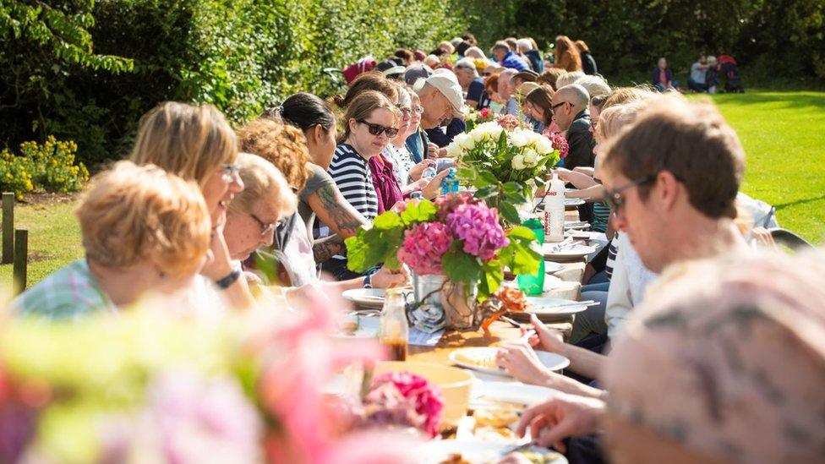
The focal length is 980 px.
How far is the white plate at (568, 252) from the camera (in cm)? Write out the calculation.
Endpoints: (542, 251), (595, 251)
Actual span: about 27.7 cm
Span in the image = 595 - 542 = 53 px
Distance = focal length * actual span / span in the image = 980 * 27.7 / 53 = 512.2 cm
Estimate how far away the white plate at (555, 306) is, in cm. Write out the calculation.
Endpoints: (526, 302), (595, 304)
Actual span: about 26.4 cm
Span in the image = sqrt((595 - 526)^2 + (304 - 302)^2) = 69 px
Distance = focal length * actual span / span in the image = 980 * 26.4 / 69 = 375.0 cm
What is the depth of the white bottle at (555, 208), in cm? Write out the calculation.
Endpoints: (555, 173), (553, 242)
Actual span: about 39.0 cm
Span in the image = sqrt((555 - 553)^2 + (242 - 173)^2) = 69 px
Distance = focal length * actual span / span in the image = 980 * 39.0 / 69 = 553.9 cm
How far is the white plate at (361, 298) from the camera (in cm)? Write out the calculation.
Endpoints: (342, 296), (385, 296)
Actual span: about 16.5 cm
Span in the image = 385 - 342 = 43 px
Distance = focal length * actual span / span in the image = 980 * 16.5 / 43 = 376.0 cm
